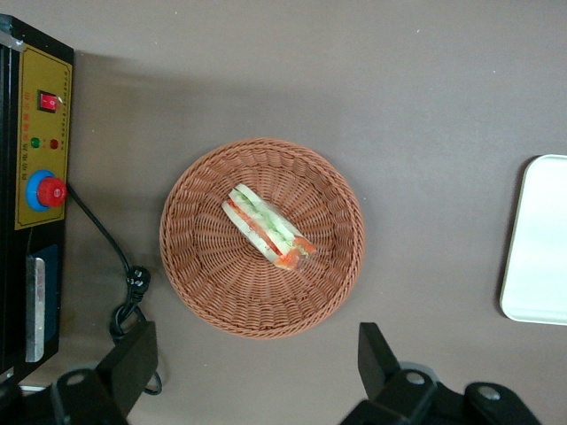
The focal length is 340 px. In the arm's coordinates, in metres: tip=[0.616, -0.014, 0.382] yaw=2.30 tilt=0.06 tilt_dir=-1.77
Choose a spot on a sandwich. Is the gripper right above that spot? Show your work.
Sandwich: at (265, 226)
Spot straight below the gripper: (282, 232)
Offset right in the image ≈ -0.024 m
Offset up in the image ≈ 0.005 m
Image right, in the arm's axes = (cos(yaw), sin(yaw)) = (cos(2.30), sin(2.30)) = (-0.666, 0.746)
Image up, in the arm's axes = (-sin(yaw), cos(yaw)) = (-0.746, -0.666)
Move = offset right × image right + offset up × image up = -0.024 × (-0.666, 0.746) + 0.005 × (-0.746, -0.666) = (0.012, -0.021) m
Target = tip + move = (0.616, -0.014) + (0.012, -0.021) = (0.628, -0.035) m
Distance to move = √(0.012² + (-0.021)²) = 0.024 m
Lined up (within 0.02 m)? 0.024 ≥ 0.02, so no
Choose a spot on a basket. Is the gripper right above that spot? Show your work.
Basket: at (203, 266)
Spot straight below the gripper: (282, 232)
Offset right in the image ≈ -0.129 m
Offset up in the image ≈ -0.068 m
Image right, in the arm's axes = (cos(yaw), sin(yaw)) = (cos(2.30), sin(2.30)) = (-0.666, 0.746)
Image up, in the arm's axes = (-sin(yaw), cos(yaw)) = (-0.746, -0.666)
Move = offset right × image right + offset up × image up = -0.129 × (-0.666, 0.746) + (-0.068) × (-0.746, -0.666) = (0.137, -0.051) m
Target = tip + move = (0.616, -0.014) + (0.137, -0.051) = (0.753, -0.065) m
Distance to move = √(0.137² + (-0.051)²) = 0.146 m
Lined up (within 0.02 m)? 0.146 ≥ 0.02, so no
